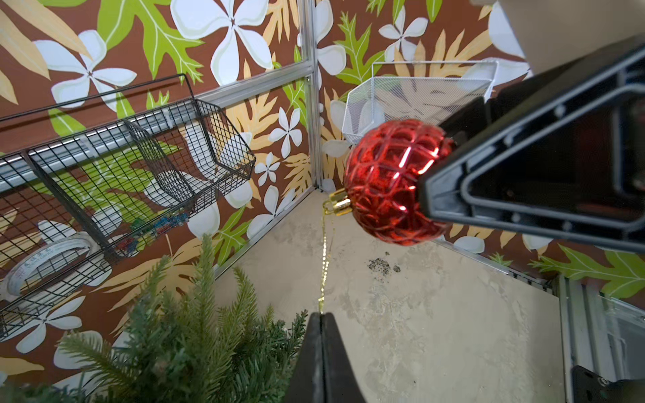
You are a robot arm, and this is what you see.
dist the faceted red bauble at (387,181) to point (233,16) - 53.5 centimetres.
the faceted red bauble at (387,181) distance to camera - 9.0 centimetres.
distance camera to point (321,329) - 8.2 centimetres.
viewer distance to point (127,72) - 35.0 centimetres.
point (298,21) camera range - 59.1 centimetres.
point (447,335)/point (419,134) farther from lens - Point (447,335).
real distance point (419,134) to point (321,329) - 8.0 centimetres.
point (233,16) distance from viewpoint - 45.3 centimetres.
